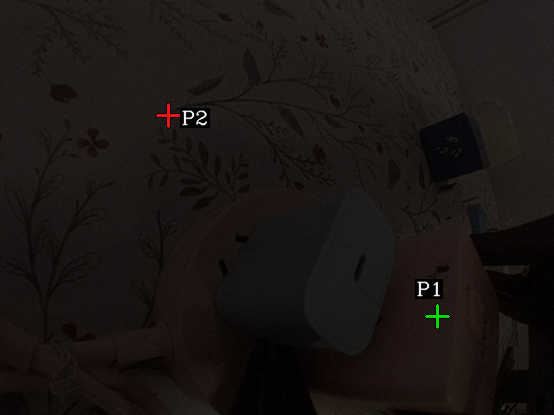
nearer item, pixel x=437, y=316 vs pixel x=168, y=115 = pixel x=437, y=316
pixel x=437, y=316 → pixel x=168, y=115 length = 5.1 in
